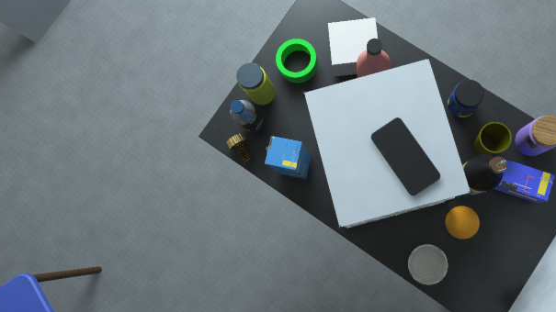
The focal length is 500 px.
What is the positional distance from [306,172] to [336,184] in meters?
0.30

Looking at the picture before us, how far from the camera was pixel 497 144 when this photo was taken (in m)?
1.17

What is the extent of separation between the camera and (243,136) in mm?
1279

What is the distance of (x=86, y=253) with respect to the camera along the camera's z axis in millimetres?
2209

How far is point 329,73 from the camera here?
1298mm

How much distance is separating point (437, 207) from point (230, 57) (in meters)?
1.32

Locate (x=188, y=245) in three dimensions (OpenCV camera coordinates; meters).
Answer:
(-0.364, 0.370, 2.138)

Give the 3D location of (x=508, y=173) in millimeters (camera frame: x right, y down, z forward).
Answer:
(530, 41, 1113)

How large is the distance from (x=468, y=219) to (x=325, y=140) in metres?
0.41

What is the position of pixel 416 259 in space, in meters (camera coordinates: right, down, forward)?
(0.333, 0.249, 1.187)

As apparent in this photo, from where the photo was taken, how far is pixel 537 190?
1097mm

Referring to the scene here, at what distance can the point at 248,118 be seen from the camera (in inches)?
47.06

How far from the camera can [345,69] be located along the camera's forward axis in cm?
124.2

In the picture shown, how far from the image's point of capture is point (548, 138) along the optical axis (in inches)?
41.41

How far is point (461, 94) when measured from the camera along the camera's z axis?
1.13m

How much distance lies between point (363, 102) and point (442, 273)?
48.2 cm

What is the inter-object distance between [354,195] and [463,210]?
34.1 cm
